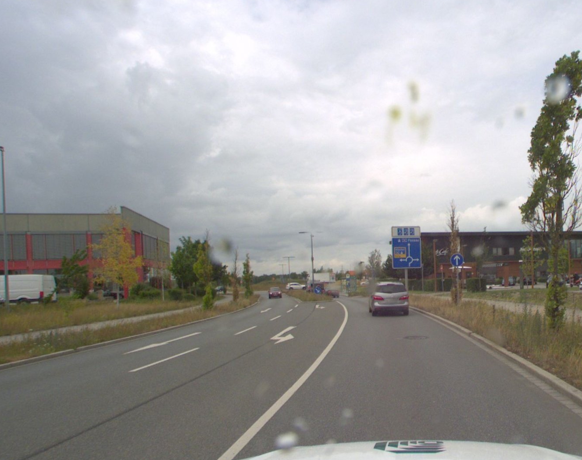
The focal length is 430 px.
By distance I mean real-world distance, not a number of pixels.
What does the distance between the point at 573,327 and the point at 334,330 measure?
25.6ft

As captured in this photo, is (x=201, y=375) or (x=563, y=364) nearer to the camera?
(x=563, y=364)

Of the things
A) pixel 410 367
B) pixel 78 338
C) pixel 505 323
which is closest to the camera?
pixel 410 367

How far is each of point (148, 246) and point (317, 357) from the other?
64.7 meters

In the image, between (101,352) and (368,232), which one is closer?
(101,352)

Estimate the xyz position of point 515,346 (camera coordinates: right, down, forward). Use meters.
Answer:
(4.56, 2.31, 7.72)

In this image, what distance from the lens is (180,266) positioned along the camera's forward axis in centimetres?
5441

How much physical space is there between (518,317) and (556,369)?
4.12 meters

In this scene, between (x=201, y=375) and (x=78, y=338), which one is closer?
(x=201, y=375)

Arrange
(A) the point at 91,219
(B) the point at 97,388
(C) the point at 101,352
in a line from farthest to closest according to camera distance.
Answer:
(A) the point at 91,219, (C) the point at 101,352, (B) the point at 97,388

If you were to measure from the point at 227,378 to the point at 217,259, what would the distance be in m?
23.5

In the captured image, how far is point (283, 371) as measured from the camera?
7584 millimetres

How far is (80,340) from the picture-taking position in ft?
47.6

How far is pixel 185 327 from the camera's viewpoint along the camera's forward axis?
20921mm

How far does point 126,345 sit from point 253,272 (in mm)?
44092

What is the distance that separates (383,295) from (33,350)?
472 inches

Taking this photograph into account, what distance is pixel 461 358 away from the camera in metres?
7.51

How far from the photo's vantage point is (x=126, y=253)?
3325cm

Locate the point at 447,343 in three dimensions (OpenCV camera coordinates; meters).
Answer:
(3.84, 2.73, 9.71)

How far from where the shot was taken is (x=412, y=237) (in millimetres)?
35033

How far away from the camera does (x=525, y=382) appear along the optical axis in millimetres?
5350

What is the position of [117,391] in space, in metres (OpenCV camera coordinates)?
(-2.52, 2.46, 7.19)

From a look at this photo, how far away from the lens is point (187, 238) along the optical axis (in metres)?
60.8
